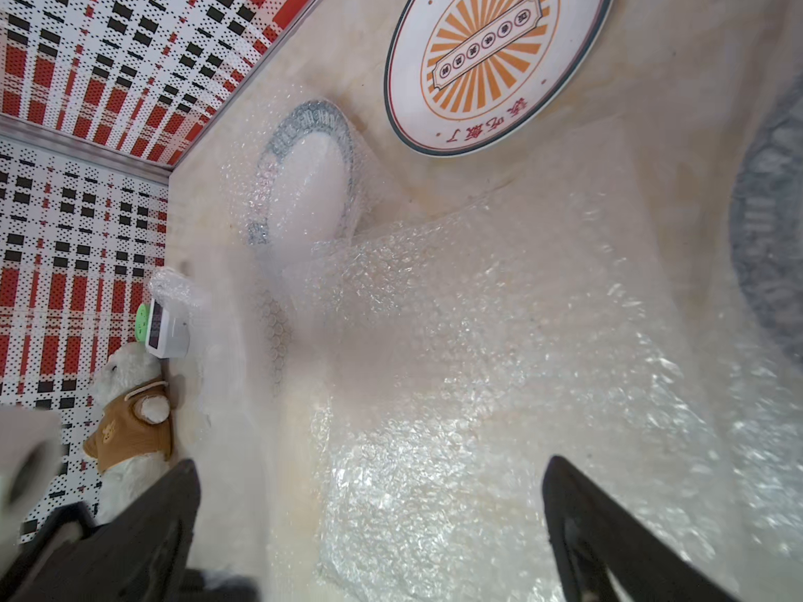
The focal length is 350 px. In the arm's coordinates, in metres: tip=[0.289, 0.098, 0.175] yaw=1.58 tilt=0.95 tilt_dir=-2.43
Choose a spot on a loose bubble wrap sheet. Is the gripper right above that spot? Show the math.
Loose bubble wrap sheet: pixel (482, 358)
Spot straight below the gripper: (544, 421)
Offset right in the image ≈ -0.037 m
Offset up in the image ≈ 0.035 m
Image right, in the arm's axes = (cos(yaw), sin(yaw)) = (cos(1.58), sin(1.58)) = (-0.009, 1.000)
Image up, in the arm's axes = (-sin(yaw), cos(yaw)) = (-1.000, -0.009)
Move = offset right · image right + offset up · image up = -0.037 · (-0.009, 1.000) + 0.035 · (-1.000, -0.009) = (-0.035, -0.037) m
New position = tip + move = (0.289, 0.098) + (-0.035, -0.037) = (0.254, 0.061) m
Distance to move = √((-0.035)² + (-0.037)²) = 0.051 m
Lined up (within 0.02 m)? 0.051 ≥ 0.02, so no
